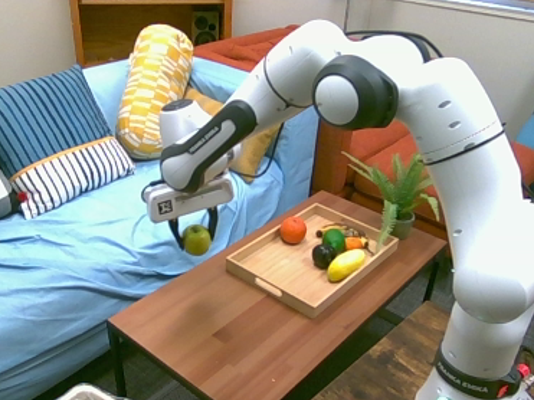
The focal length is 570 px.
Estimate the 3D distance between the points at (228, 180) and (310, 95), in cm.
38.8
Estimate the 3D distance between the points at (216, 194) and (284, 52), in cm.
44.8
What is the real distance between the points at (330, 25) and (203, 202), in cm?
52.4
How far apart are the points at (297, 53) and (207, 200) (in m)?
0.48
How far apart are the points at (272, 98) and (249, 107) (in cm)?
4.1
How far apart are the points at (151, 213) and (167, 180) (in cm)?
17.8
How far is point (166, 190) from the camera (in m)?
1.24
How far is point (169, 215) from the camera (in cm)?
127.0
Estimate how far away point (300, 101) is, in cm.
92.2
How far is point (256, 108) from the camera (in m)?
0.94
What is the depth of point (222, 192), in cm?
128.6
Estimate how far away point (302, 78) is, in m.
0.88
